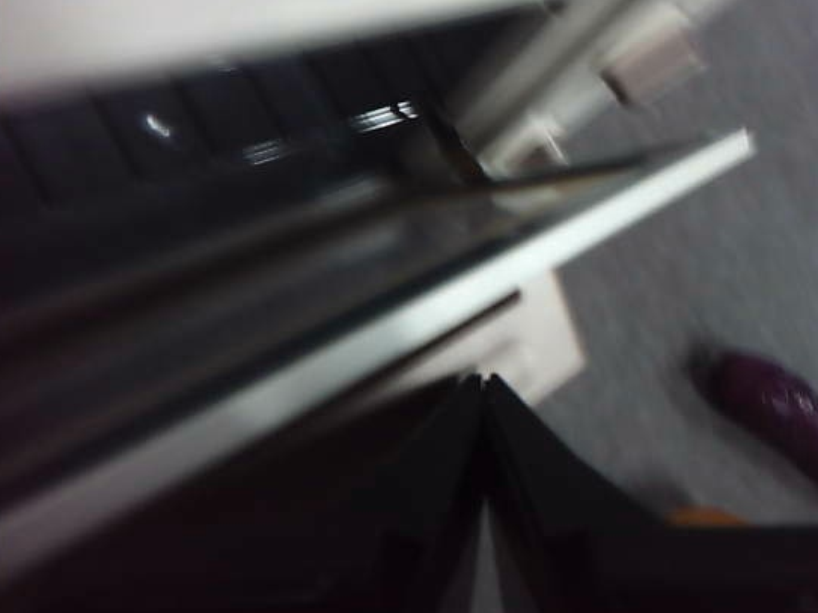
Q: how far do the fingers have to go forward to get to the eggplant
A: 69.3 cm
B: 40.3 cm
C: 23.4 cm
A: C
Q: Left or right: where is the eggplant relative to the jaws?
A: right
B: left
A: A
